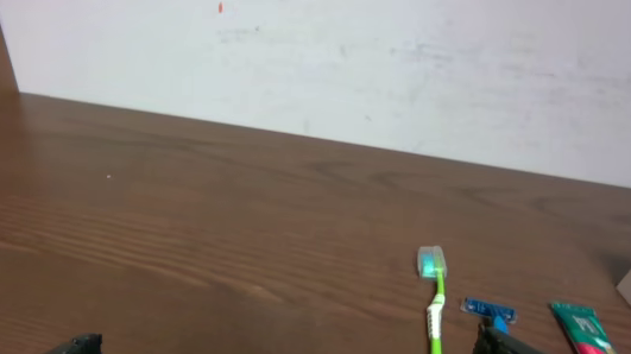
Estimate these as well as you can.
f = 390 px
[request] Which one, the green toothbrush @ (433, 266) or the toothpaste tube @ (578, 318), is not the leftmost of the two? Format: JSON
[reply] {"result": "the toothpaste tube"}
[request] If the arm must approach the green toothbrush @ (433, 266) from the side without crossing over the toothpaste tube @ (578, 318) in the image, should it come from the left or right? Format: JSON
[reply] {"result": "left"}
